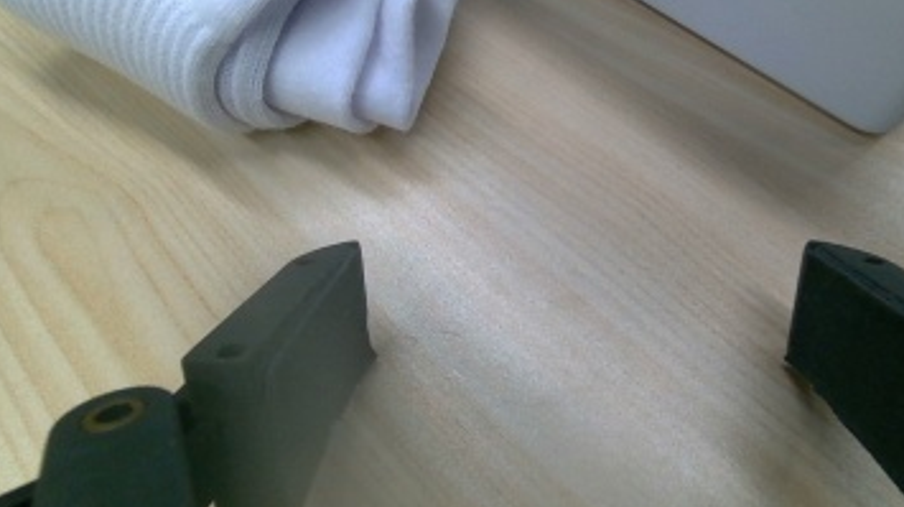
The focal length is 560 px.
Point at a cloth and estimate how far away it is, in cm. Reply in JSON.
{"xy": [273, 31], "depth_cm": 10.6}
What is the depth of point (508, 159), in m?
0.123
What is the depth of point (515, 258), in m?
0.112
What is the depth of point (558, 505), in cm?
9.0
